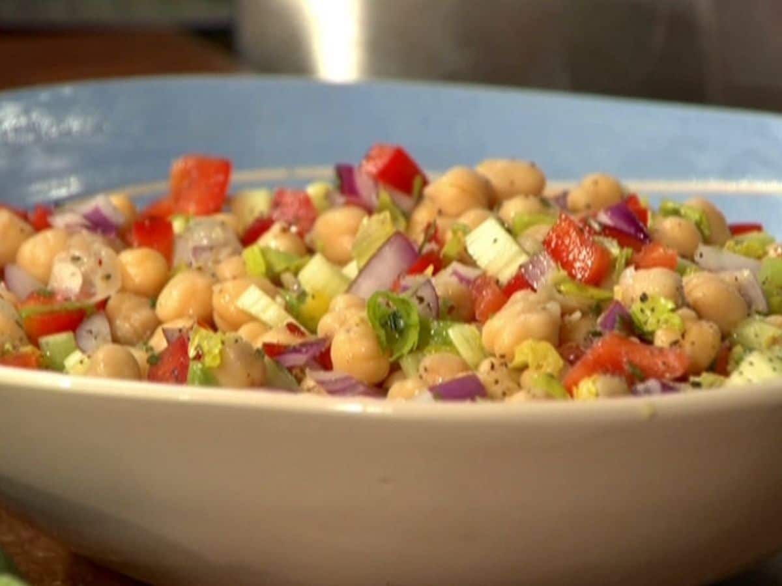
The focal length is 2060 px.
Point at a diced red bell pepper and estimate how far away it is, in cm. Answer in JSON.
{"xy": [628, 360], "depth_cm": 31.1}
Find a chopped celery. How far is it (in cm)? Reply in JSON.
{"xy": [496, 250], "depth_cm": 35.6}
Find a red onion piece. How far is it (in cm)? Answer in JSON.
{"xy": [343, 384], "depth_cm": 31.8}
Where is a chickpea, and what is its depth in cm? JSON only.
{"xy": [521, 323], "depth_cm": 31.9}
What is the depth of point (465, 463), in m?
0.275
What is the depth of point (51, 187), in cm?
45.1
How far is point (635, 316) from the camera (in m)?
0.326
